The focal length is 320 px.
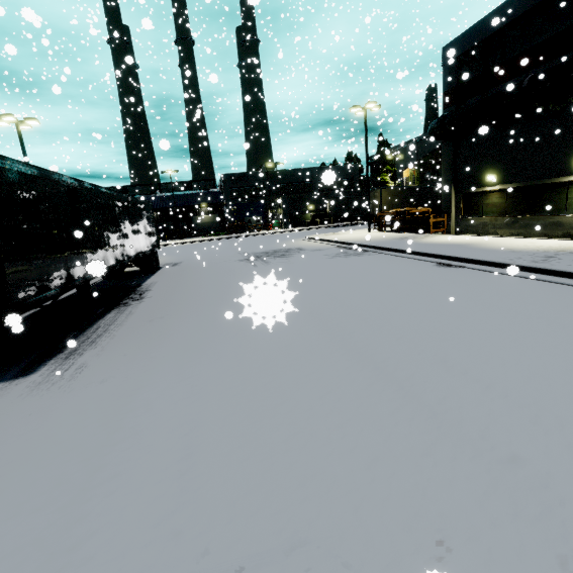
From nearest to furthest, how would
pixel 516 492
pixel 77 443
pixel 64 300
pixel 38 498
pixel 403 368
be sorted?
pixel 516 492, pixel 38 498, pixel 77 443, pixel 403 368, pixel 64 300

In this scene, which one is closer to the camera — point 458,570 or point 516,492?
point 458,570

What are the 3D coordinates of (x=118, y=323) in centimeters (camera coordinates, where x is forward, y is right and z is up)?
(867, -457, -102)

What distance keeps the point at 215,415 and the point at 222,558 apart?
1.83 m

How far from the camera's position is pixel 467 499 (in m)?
2.67

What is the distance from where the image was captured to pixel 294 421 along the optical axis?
12.7 feet

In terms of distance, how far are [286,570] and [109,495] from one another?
72.2 inches

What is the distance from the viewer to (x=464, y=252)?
1322 centimetres

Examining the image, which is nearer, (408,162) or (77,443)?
(77,443)

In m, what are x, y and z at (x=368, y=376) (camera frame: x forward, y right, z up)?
(4.75, 1.19, -1.31)

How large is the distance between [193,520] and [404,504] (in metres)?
1.76

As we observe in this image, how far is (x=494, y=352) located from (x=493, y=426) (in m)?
2.02

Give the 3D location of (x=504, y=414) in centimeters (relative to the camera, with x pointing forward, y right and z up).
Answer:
(367, 243, -143)

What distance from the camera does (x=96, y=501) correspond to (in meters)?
2.94

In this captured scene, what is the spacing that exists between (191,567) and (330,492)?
1221 millimetres

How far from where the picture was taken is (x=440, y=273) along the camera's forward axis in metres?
11.1

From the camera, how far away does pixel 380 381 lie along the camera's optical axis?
4595mm

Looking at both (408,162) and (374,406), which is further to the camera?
(408,162)

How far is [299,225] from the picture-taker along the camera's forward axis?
5146 centimetres

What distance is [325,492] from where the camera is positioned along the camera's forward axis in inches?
112

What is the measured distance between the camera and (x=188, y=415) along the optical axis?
13.6ft

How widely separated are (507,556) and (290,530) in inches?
59.3

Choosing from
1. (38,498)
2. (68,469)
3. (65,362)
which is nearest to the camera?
(38,498)
